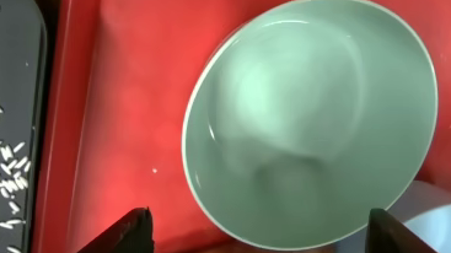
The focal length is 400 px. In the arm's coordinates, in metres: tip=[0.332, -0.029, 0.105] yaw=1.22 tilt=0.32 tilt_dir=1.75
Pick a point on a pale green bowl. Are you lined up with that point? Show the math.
Pale green bowl: pixel (312, 112)
Where the gripper would land: (201, 101)
Gap right in the picture ~ 0.062 m
Gap up in the picture ~ -0.017 m
Picture right, in the arm's axes = (cos(yaw), sin(yaw)) = (cos(1.22), sin(1.22)) = (0.344, 0.939)
Picture up, in the arm's axes = (-sin(yaw), cos(yaw)) = (-0.939, 0.344)
Move = gap right * picture right + gap up * picture up = 0.062 * (0.344, 0.939) + (-0.017) * (-0.939, 0.344) = (0.037, 0.052) m
Target = tip + move = (0.332, -0.029) + (0.037, 0.052) = (0.369, 0.023) m
Distance to move = sqrt(0.037**2 + 0.052**2) = 0.064 m
Lined up (within 0.02 m)? 0.064 >= 0.02, so no
